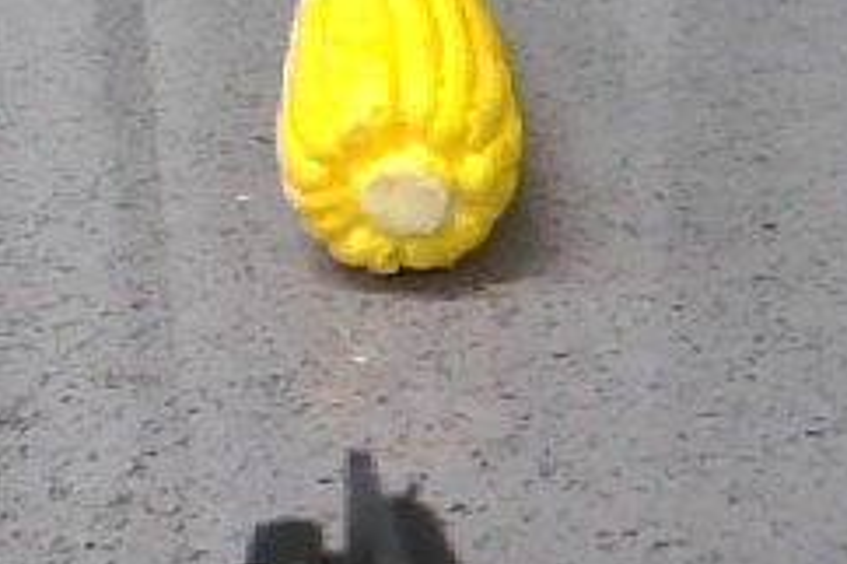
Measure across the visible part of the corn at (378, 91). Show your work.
Physical size ~ 5.1 cm
Edge pixels: (281, 91), (519, 91)
Size in pixels = 519 - 281 = 238 px
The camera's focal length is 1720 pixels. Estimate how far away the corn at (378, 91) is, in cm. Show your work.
Depth = focal length * physical size / size in pixels = 1720 * 5.1 / 238 = 36.9 cm
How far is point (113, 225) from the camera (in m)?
0.390
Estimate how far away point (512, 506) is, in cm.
28.5
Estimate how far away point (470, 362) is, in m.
0.328
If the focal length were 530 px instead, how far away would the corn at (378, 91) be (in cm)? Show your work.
Depth = focal length * physical size / size in pixels = 530 * 5.1 / 238 = 11.4 cm
